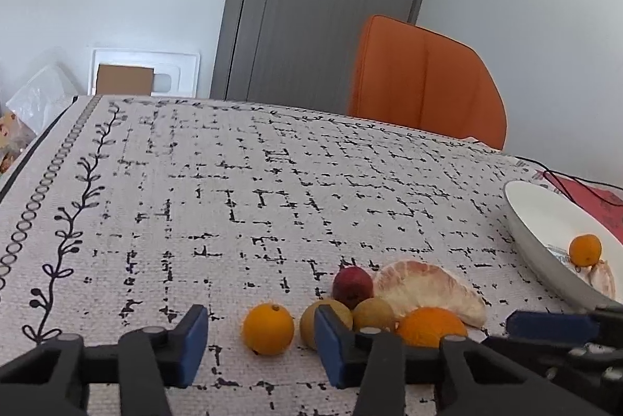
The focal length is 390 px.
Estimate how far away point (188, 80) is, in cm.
156.4
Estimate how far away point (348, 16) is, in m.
1.530
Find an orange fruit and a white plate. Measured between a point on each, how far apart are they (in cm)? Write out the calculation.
Orange fruit: pixel (268, 324), depth: about 17.5 cm
White plate: pixel (543, 218), depth: about 36.0 cm
Gap in the image plane: about 32.2 cm
Depth gap = 36.0 - 17.5 = 18.5 cm
Total distance = sqrt(gap in the image plane^2 + depth gap^2) = sqrt(32.2^2 + 18.5^2) = 37.1 cm
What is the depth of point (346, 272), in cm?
21.6
